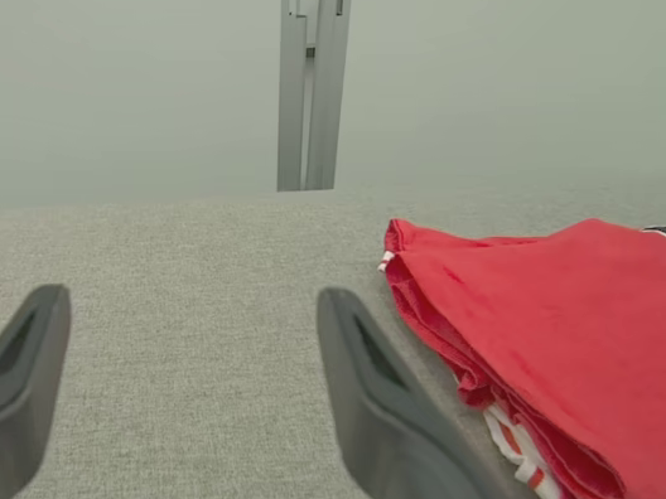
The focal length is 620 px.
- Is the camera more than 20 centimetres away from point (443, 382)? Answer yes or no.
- Yes.
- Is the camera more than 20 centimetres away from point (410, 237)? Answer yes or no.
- Yes.
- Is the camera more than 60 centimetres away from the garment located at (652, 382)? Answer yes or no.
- No.
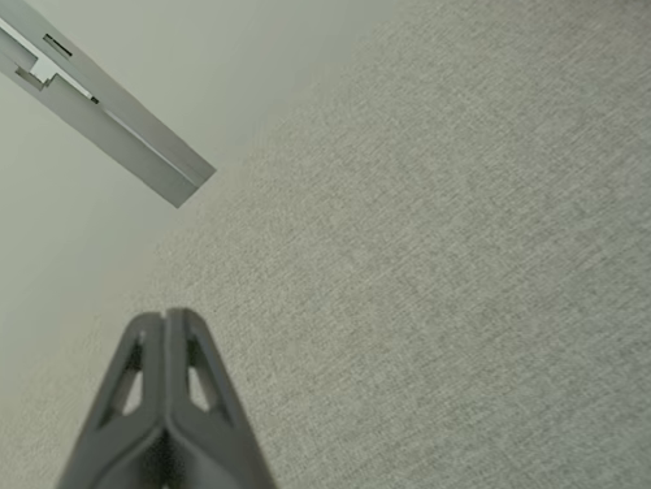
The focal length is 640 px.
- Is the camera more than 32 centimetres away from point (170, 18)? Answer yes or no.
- Yes.
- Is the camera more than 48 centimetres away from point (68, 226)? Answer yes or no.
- Yes.
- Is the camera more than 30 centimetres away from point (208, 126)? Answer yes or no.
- Yes.
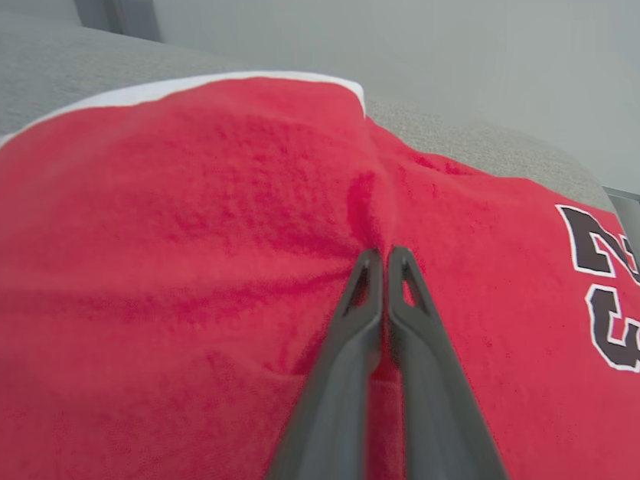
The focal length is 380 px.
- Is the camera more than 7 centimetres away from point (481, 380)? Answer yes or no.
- Yes.
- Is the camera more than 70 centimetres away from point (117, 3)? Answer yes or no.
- No.
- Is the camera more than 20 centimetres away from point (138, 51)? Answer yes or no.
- Yes.
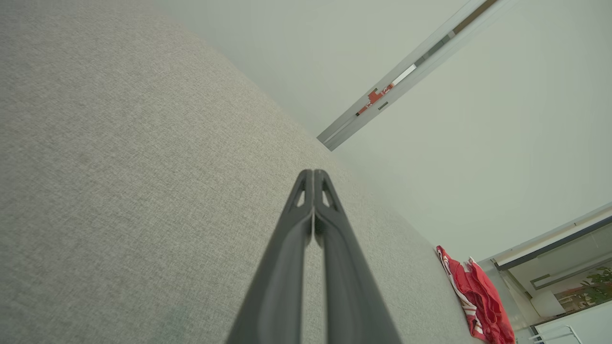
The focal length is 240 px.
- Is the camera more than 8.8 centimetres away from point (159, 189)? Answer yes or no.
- Yes.
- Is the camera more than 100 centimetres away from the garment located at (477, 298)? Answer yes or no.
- No.
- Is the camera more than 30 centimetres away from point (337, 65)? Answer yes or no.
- Yes.
